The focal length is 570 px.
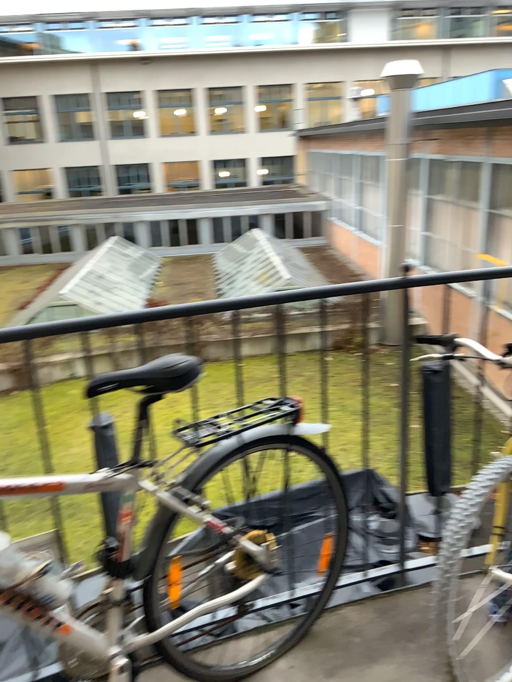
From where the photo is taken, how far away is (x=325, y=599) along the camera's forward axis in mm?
1753

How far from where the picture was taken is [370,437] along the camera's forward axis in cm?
171

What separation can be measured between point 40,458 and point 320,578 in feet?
3.36

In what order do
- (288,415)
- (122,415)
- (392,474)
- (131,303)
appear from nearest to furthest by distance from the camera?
(122,415)
(131,303)
(288,415)
(392,474)

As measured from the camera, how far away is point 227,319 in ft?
4.90

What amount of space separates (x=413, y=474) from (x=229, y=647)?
0.76m

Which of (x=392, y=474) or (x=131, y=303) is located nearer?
(x=131, y=303)

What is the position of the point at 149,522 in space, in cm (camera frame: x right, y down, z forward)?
(-25, 44, 134)

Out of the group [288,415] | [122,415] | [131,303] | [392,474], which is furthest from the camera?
[392,474]

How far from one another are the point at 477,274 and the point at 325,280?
430mm

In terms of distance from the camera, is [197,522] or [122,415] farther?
[197,522]

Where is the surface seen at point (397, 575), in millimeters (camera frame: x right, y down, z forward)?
(464, 789, 1852)

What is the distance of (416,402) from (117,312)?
3.02 feet

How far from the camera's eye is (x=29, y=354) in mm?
1318

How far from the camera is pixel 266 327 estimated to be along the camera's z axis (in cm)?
154

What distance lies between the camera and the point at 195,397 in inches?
58.0

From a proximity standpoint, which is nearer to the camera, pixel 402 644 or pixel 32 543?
pixel 32 543

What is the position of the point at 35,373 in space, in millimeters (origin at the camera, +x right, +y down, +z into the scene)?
(-510, 91, 1316)

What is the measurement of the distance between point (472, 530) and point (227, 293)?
118 cm

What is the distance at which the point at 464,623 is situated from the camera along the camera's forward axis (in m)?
1.58

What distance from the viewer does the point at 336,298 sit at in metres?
1.57

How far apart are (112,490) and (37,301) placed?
50 centimetres

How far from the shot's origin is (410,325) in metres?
1.65
